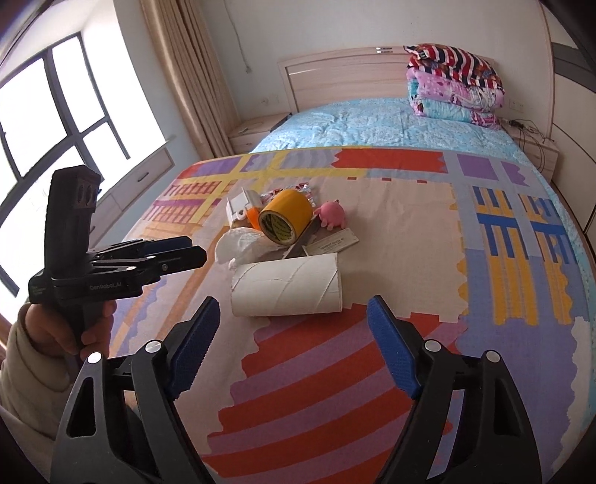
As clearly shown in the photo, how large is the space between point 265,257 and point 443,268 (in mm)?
189

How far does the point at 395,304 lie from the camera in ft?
0.592

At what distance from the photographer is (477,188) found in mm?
234

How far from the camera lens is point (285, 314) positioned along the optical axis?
19.1cm

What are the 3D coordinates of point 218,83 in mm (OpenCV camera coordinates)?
(-717, -1435, 1609)

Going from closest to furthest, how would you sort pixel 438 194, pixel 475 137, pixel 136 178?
pixel 438 194 → pixel 475 137 → pixel 136 178

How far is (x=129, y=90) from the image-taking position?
113.9cm

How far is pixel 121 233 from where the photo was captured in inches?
47.07

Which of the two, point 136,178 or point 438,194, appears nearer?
point 438,194

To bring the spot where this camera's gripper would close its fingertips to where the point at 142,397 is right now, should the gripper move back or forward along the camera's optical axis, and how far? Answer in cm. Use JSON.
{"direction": "back", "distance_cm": 8.4}

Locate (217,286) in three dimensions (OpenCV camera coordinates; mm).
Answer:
(-92, 50, 248)

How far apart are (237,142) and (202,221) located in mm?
1745

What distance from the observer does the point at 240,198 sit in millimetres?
306

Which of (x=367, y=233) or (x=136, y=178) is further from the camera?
(x=136, y=178)

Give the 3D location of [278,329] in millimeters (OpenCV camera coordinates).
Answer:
(-18, 78, 196)

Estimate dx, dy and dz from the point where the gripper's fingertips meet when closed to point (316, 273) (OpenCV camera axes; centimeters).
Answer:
(1.4, -1.2, 5.6)

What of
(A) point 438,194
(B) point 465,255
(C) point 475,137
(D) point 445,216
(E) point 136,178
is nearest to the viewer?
(B) point 465,255

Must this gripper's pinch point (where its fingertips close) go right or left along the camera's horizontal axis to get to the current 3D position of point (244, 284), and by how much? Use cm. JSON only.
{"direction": "left", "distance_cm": 4.9}

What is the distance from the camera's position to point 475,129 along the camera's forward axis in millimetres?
902

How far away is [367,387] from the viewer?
0.142 meters

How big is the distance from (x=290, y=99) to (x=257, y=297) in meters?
2.055

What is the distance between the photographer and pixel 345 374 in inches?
6.07

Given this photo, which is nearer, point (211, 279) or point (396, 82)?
point (211, 279)

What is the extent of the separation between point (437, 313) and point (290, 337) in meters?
0.129

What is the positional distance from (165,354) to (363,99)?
1.985 metres

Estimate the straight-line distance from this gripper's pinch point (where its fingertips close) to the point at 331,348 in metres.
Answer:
0.070

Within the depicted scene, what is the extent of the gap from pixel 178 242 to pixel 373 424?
253 millimetres
